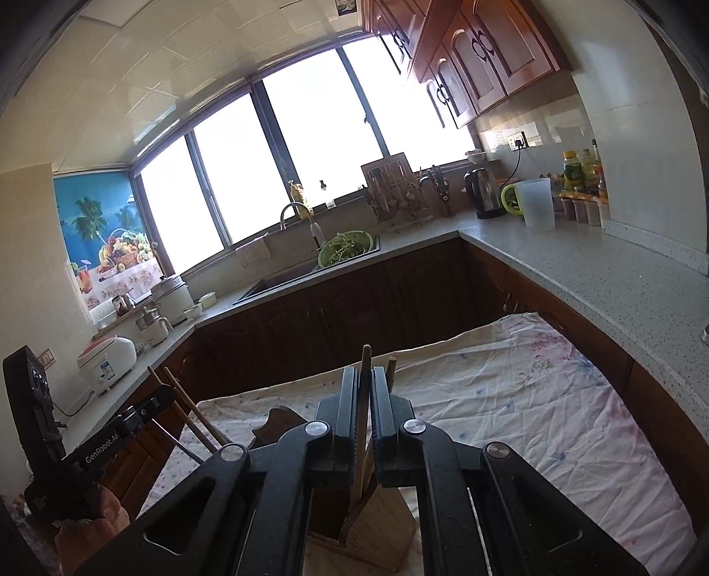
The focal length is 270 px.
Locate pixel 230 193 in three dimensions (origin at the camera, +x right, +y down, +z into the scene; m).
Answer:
(-0.981, -0.837, 1.775)

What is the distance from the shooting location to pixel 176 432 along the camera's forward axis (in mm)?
955

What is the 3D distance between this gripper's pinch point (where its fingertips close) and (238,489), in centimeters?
8.5

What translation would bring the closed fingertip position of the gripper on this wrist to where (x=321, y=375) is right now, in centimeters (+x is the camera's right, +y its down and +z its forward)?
(-7.5, 10.1, 37.8)

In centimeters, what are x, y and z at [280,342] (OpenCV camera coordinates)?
(-40.1, 19.5, 133.3)

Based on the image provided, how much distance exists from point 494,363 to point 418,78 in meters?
1.70

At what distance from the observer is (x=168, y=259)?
76.45 inches

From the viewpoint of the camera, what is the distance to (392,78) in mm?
1401

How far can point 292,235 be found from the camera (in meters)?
1.66

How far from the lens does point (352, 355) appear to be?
134.3cm

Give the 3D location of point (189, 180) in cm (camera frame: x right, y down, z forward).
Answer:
(-136.5, -98.9, 170.7)

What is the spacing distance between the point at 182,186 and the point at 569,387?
98.17 inches

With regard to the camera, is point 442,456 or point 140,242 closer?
point 442,456

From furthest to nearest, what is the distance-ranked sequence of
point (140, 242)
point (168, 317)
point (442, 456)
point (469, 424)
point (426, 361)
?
point (140, 242) > point (168, 317) > point (426, 361) > point (469, 424) > point (442, 456)

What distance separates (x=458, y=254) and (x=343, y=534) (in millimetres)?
1135

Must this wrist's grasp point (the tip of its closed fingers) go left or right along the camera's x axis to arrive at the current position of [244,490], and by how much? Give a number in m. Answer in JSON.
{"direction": "left", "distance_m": 0.031}

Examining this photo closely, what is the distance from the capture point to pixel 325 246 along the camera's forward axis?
1.46 m

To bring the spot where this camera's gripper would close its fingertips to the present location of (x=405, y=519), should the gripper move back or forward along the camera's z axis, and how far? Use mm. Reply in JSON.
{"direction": "forward", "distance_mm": 58}

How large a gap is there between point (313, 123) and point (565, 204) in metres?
1.62

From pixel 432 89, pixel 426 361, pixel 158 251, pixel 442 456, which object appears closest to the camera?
pixel 442 456

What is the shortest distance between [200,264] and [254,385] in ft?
3.67

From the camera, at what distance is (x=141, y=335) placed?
1.25m

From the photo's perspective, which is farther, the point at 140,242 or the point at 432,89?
the point at 140,242

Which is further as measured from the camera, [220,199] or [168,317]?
[220,199]

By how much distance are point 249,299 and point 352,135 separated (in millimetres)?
1249

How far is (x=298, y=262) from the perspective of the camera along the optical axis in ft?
5.61

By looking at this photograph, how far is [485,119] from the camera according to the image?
101.8 cm
